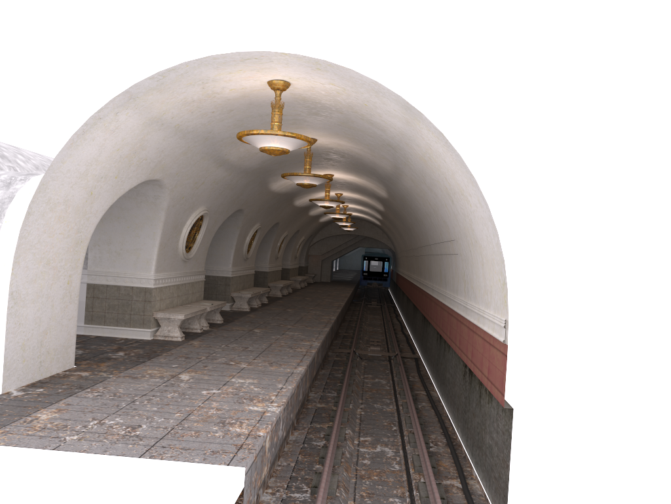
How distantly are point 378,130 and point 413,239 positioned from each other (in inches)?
382

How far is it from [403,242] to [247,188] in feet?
35.4

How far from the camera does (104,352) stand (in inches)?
371

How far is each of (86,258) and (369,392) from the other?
21.1ft

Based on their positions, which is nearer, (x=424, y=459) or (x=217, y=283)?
(x=424, y=459)

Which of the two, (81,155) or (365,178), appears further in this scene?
(365,178)

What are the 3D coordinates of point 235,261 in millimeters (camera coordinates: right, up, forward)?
(-2979, -283, 17321)

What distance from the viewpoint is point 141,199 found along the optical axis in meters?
10.4

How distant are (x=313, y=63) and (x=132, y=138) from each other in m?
2.75

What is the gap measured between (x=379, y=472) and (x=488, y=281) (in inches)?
121

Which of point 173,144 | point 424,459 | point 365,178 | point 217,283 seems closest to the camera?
point 424,459

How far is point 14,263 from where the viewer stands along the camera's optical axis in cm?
663

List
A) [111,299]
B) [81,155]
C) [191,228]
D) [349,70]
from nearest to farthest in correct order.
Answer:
[349,70], [81,155], [111,299], [191,228]

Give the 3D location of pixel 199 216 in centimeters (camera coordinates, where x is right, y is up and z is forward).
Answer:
(-286, 75, 1222)

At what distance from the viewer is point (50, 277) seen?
7407 millimetres

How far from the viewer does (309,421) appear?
9.81 m

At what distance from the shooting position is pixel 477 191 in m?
6.48

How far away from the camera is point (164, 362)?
890 centimetres

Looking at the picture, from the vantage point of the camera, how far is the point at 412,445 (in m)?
8.77

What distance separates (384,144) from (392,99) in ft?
8.96

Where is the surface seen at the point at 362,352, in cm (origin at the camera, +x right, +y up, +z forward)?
(76, -287, 1660)

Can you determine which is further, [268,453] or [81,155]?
[81,155]

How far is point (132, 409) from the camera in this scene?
6322 millimetres
